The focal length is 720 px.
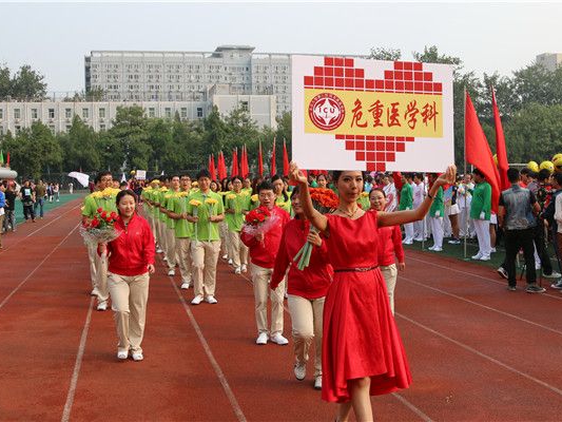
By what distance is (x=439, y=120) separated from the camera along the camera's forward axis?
5.57 meters

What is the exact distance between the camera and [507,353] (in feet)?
24.5

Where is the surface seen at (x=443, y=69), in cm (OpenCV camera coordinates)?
(130, -114, 572)

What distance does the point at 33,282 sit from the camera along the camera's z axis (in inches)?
530

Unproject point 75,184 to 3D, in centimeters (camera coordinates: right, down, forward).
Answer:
(-2208, -289, 7729)

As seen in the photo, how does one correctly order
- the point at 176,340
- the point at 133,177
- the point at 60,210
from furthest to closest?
the point at 133,177 → the point at 60,210 → the point at 176,340

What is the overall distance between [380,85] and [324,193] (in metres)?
0.93

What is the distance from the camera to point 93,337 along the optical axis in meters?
8.50

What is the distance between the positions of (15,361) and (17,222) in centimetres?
2581

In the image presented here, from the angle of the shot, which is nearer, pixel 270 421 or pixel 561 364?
pixel 270 421

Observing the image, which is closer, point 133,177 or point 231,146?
point 133,177

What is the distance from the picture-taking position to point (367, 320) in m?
4.54

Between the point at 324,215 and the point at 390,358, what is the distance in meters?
1.00

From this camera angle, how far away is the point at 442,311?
9.90 meters

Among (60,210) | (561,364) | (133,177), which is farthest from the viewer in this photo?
(133,177)

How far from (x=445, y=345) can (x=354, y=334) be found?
3687 millimetres

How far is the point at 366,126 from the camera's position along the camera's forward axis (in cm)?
529

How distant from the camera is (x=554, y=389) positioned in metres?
6.18

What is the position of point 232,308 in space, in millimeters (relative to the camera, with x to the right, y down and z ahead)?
(-694, 1396, 10270)

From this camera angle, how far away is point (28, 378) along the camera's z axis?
6.74 metres

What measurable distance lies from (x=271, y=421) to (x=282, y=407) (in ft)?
1.04

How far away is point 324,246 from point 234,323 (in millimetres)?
3978

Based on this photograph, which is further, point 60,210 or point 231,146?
point 231,146
